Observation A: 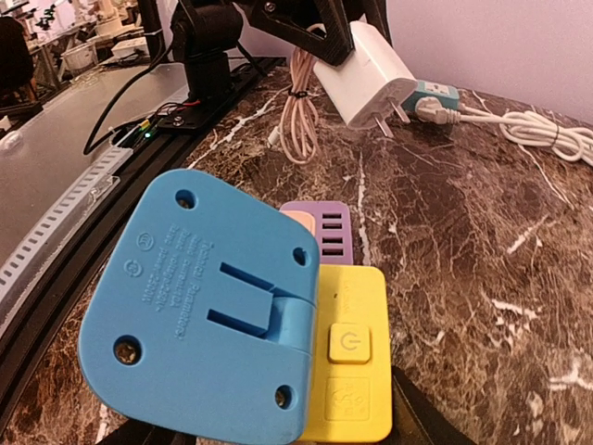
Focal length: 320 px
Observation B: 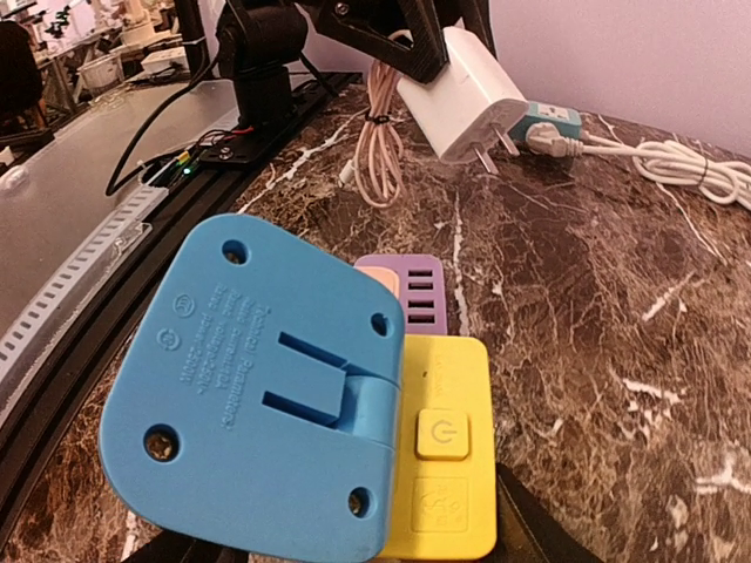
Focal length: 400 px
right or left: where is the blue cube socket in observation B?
Left
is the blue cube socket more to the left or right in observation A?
Left
